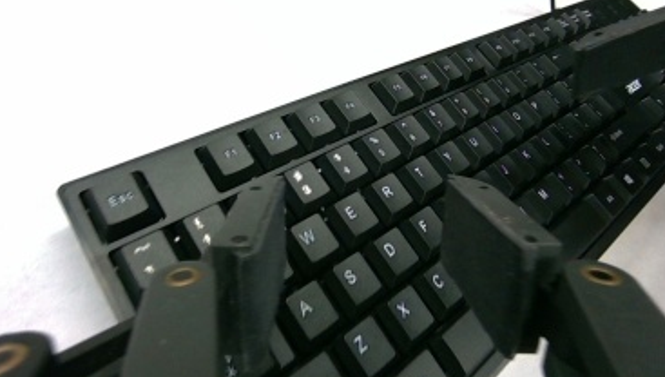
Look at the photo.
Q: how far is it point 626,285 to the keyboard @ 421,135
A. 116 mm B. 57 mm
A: A
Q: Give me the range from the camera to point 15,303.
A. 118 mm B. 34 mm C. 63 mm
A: A
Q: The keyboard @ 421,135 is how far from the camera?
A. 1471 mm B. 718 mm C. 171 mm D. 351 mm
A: C
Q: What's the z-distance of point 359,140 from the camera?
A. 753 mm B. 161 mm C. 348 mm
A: B
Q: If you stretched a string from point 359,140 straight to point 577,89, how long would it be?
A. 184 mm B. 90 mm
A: B
